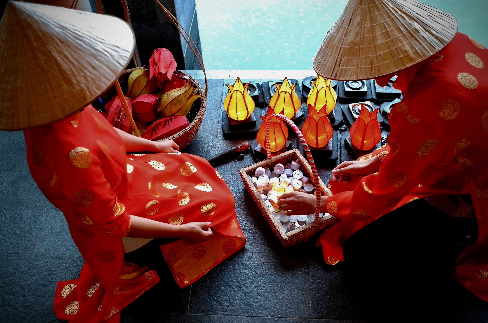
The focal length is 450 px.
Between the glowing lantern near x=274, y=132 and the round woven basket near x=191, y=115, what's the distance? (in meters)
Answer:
0.39 m.
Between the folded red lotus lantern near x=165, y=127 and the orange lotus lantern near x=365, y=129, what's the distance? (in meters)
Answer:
0.74 m.
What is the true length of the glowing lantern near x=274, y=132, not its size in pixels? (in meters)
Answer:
0.17 m.
